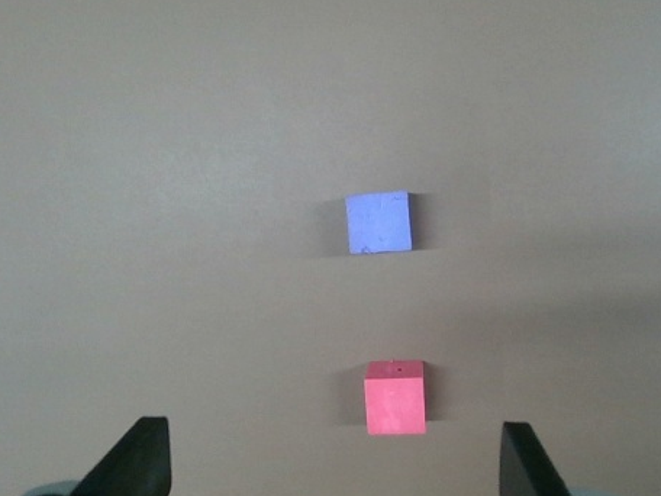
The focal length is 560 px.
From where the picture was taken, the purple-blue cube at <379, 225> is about 56 cm away.
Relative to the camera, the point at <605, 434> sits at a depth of 60 cm.
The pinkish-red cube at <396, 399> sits 57 cm from the camera.
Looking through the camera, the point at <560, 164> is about 58 cm away.
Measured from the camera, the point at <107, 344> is 68 cm away.
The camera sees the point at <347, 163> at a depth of 62 cm.
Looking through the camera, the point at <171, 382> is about 67 cm away.
